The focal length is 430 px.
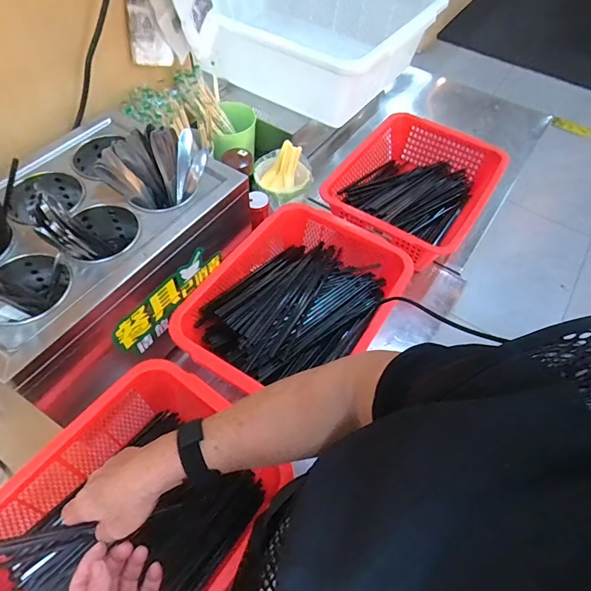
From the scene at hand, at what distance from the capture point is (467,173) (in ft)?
2.941

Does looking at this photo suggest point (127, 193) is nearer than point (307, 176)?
Yes

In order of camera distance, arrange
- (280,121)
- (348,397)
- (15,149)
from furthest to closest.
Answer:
(280,121) → (15,149) → (348,397)

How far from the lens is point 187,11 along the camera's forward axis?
72.2 cm

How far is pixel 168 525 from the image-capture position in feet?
1.677

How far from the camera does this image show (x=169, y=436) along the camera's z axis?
42.2 centimetres

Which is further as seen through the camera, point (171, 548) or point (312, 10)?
point (312, 10)

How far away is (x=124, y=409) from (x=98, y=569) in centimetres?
20.9

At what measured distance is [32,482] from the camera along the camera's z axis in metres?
0.502

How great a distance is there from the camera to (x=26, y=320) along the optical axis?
1.560ft

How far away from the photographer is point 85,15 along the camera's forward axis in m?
0.633

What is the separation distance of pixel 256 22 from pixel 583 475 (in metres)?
1.314

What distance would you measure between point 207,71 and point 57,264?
547 millimetres

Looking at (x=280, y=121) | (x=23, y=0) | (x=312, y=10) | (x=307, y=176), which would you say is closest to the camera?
(x=23, y=0)

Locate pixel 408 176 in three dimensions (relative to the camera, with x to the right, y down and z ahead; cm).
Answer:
(23.6, -24.8, 89.2)

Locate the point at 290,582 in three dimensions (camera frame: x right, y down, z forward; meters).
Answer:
(-0.003, 0.158, 0.235)

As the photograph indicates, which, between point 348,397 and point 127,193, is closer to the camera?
point 348,397

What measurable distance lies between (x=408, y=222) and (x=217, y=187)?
0.443 meters

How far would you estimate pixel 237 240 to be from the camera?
27.02 inches

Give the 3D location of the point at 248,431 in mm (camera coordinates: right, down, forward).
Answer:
(-44, 128, 403)

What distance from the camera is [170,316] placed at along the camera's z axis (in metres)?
0.622

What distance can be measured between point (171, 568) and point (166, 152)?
540 millimetres

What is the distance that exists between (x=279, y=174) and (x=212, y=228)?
278mm
